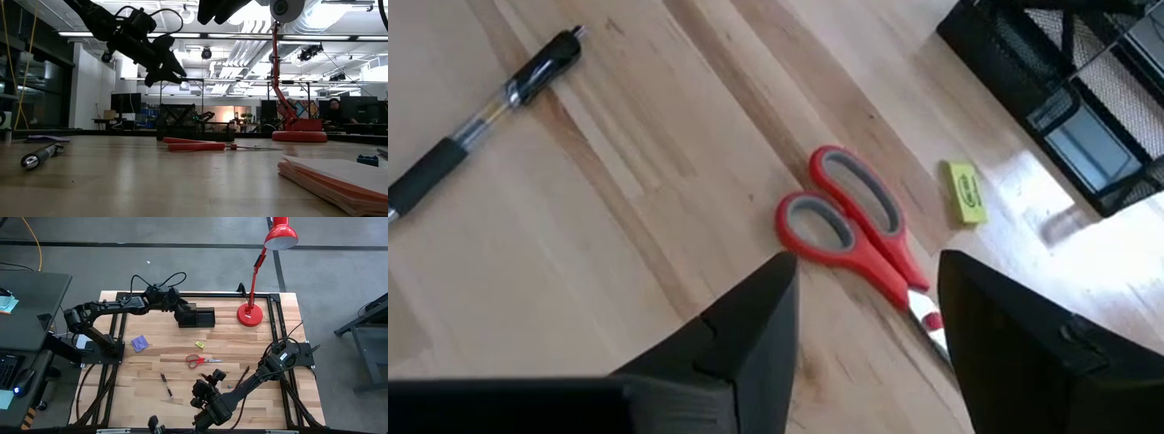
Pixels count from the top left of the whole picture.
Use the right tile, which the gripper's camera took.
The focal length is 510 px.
Tell me the gap between the fingertips and the scissors at pixel 859,234. (in cm) 18.0
